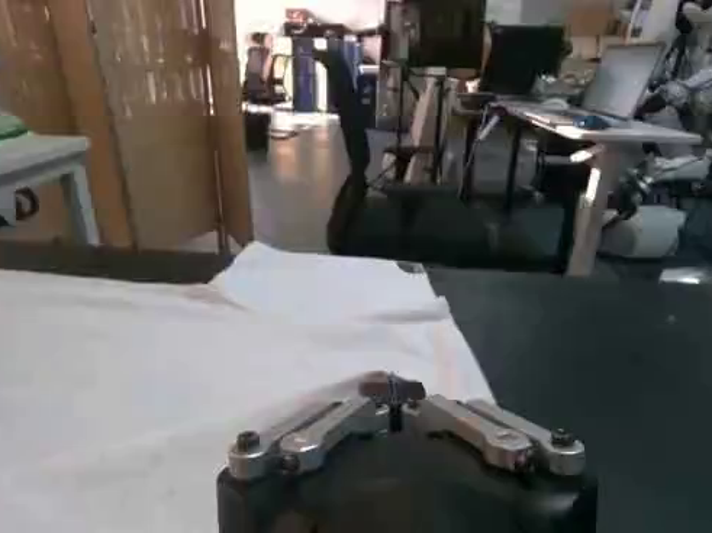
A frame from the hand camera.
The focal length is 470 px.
How much farther the point at 628,103 is than the point at 664,503 from the camera: 1.267 m.
The point at 547,368 and the point at 135,413 are 0.271 m apart.
The point at 547,368 sits 0.329 m from the camera.
Judging by eye, the point at 248,200 is 2.169 m from the camera.
As the crow flies, the point at 248,200 to the point at 202,173 is 0.426 m.
The 3D distance between the point at 628,103 and the point at 267,407 comes to 1.643 m.
